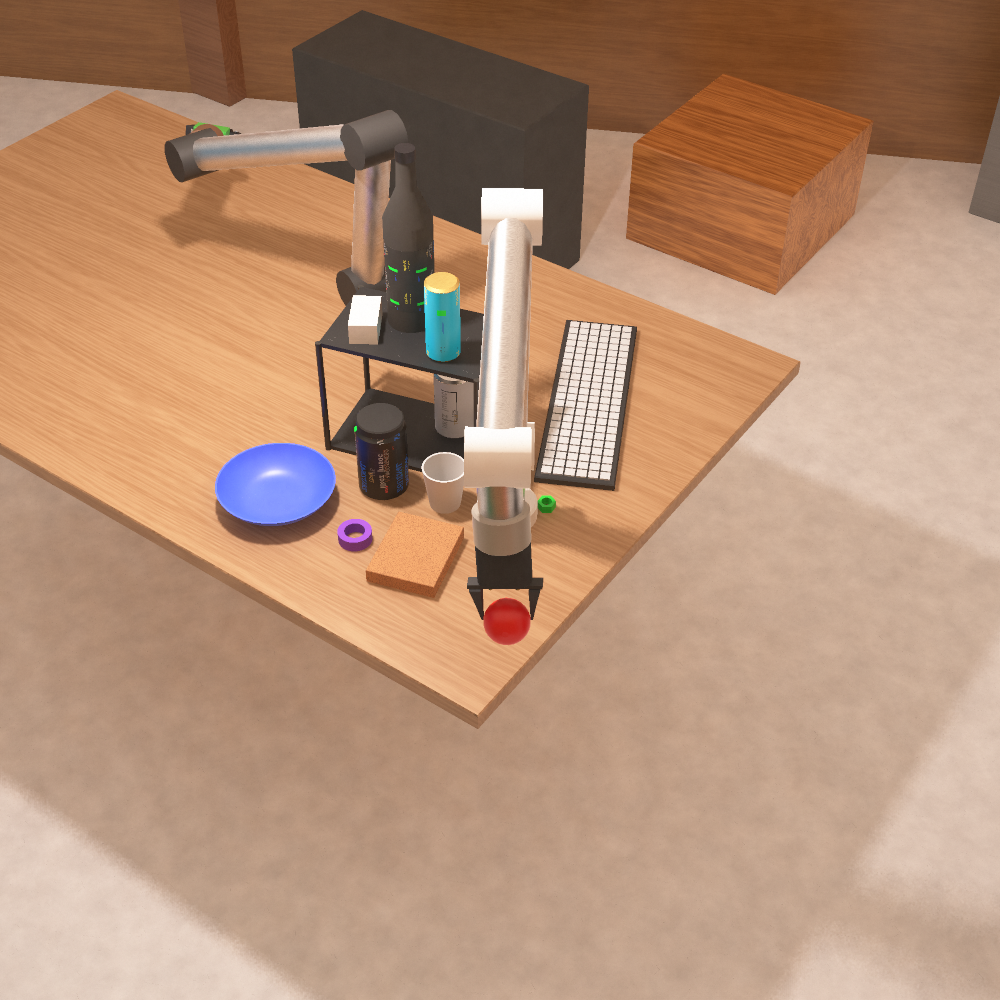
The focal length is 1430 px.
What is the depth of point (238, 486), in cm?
228.2
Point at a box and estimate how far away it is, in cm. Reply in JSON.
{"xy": [415, 554], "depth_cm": 215.7}
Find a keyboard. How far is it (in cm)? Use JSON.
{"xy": [587, 406], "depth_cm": 243.3}
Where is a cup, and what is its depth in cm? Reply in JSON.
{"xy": [444, 481], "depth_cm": 220.0}
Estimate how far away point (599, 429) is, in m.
2.384
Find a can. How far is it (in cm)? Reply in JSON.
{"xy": [453, 406], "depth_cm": 232.6}
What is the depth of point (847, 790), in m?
2.810
